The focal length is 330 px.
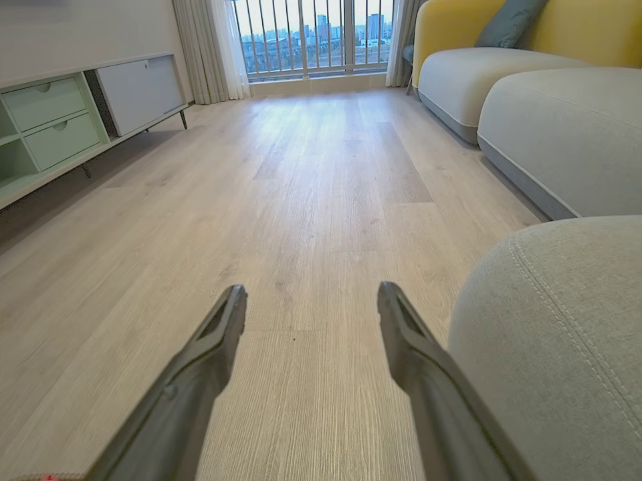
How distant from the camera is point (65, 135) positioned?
1369 mm

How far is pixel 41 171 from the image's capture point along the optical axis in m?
1.254

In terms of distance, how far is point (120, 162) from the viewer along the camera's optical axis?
1925mm

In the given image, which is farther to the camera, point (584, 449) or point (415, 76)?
point (415, 76)

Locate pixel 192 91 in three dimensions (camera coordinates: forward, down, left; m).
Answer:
(3.372, -1.539, 1.327)

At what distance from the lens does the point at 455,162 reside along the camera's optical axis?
153.4cm

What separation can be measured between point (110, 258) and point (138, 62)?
4.604 feet

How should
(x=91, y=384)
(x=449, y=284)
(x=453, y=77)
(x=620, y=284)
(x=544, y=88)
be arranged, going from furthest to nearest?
(x=453, y=77), (x=544, y=88), (x=449, y=284), (x=91, y=384), (x=620, y=284)

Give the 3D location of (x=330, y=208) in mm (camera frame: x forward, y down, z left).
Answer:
(1231, -115, -33)

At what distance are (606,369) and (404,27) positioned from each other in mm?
3714

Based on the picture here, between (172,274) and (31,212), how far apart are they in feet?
3.296

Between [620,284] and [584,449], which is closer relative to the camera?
[584,449]

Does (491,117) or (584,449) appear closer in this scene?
(584,449)

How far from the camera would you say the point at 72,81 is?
1.405 metres

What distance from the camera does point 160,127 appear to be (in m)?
2.653

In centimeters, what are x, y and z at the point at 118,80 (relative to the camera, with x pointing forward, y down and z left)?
(168.2, -83.7, 105.7)

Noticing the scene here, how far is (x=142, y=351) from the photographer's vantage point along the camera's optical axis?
718mm

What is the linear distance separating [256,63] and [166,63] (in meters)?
1.672

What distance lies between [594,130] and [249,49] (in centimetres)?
360.7

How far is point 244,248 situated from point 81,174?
1.418 metres

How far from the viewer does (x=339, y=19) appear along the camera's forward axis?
344.6 centimetres

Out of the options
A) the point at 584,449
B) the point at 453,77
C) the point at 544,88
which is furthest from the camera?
the point at 453,77

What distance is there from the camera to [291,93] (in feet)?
11.701
